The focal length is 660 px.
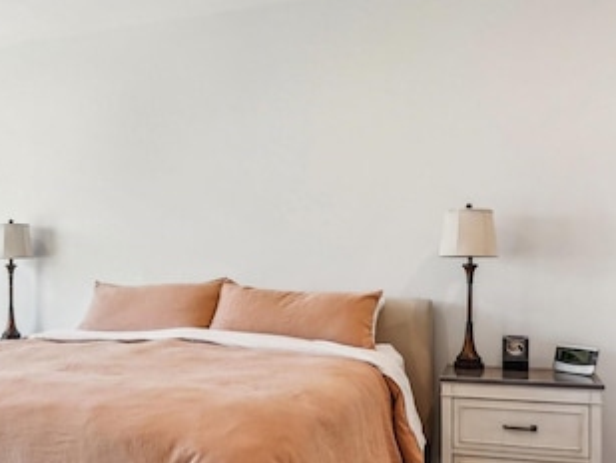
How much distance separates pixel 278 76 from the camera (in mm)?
3708

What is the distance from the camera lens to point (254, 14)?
12.4 ft

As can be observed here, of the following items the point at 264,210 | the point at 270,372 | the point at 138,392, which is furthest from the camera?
the point at 264,210

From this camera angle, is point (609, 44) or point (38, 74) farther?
point (38, 74)

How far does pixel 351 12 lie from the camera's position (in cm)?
359

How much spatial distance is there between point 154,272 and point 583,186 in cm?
232

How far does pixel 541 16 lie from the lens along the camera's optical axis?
3.30 metres

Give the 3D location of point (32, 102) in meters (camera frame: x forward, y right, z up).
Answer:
(4.22, -1.79, 0.83)

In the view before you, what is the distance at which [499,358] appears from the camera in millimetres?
3245

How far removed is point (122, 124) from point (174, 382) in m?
2.35

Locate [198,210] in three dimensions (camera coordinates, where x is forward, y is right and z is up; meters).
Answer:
(3.81, -0.64, 0.12)

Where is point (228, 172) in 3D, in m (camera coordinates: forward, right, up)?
(3.77, -0.46, 0.33)

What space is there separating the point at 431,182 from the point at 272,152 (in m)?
0.89

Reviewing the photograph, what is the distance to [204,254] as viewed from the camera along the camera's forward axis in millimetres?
3771

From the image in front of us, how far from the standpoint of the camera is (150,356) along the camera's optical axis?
2.63 meters

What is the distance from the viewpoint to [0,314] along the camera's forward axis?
167 inches

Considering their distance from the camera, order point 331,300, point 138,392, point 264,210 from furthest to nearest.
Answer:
point 264,210 > point 331,300 > point 138,392

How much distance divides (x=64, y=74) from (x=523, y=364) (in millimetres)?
3168

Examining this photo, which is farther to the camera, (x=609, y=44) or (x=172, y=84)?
(x=172, y=84)

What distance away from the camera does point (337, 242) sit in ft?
11.6

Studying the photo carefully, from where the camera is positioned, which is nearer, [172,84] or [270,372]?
[270,372]

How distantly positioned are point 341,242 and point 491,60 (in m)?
1.15

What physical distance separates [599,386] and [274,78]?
7.31ft
